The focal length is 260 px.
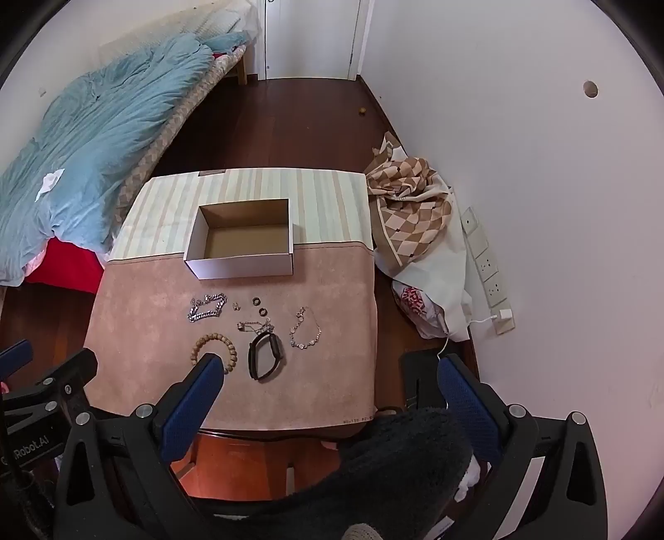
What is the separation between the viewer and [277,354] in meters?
0.37

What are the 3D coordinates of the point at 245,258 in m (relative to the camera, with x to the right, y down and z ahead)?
(-0.132, -0.037, 0.383)

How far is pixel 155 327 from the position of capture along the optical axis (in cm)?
38.1

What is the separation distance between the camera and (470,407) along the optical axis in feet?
0.25

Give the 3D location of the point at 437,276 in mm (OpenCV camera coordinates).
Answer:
(348, -18, 782)

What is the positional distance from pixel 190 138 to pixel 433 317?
172.3cm

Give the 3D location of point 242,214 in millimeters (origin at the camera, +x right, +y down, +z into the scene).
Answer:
(-167, -128, 456)

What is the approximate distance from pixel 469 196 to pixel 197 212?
0.85m

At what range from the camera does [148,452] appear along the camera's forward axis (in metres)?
0.05

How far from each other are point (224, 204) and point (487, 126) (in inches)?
32.25

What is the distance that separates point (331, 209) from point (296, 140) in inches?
42.98

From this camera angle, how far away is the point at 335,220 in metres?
0.52

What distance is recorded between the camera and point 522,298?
0.57 meters

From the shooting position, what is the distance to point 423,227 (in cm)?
82.8

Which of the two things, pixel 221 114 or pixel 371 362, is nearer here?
pixel 371 362

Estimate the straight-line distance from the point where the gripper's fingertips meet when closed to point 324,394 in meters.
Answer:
0.28

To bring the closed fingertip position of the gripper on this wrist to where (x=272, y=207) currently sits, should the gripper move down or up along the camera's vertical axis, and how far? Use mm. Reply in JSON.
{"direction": "up", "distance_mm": 177}

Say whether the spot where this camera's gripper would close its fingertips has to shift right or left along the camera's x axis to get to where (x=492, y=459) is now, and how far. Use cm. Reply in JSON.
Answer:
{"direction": "right", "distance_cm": 5.0}

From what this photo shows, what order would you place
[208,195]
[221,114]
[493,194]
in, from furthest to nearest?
[221,114]
[493,194]
[208,195]

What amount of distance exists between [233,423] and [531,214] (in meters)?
0.82

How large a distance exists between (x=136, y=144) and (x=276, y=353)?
2.371ft

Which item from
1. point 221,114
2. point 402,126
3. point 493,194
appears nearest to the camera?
point 493,194

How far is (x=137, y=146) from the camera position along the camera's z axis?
0.52 m

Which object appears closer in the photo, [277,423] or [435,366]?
[277,423]

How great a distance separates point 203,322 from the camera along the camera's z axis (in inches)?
15.66

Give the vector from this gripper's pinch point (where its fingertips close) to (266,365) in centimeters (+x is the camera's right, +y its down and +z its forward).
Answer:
(-10.1, 9.4, 25.1)
